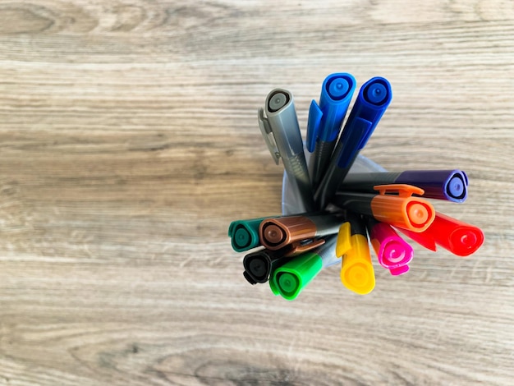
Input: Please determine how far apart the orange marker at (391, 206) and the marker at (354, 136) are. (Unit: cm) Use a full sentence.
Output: The real-world distance between the orange marker at (391, 206) and the marker at (354, 136) is approximately 5.1 centimeters.
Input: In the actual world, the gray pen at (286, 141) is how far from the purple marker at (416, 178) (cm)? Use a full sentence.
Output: A string stretched from the gray pen at (286, 141) to the purple marker at (416, 178) would measure 6.7 centimeters.
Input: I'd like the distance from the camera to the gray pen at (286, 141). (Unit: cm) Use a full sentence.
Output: The camera is separated from the gray pen at (286, 141) by 30.7 centimeters.
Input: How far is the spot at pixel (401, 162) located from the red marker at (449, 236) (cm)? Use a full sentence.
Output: The real-world distance between the spot at pixel (401, 162) and the red marker at (449, 236) is approximately 12.8 centimeters.
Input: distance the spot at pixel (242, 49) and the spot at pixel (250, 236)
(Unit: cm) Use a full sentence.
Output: The distance of the spot at pixel (242, 49) from the spot at pixel (250, 236) is about 17.6 centimeters.
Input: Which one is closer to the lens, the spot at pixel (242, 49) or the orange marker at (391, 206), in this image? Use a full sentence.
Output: Of the spot at pixel (242, 49) and the orange marker at (391, 206), the camera is closer to the orange marker at (391, 206).
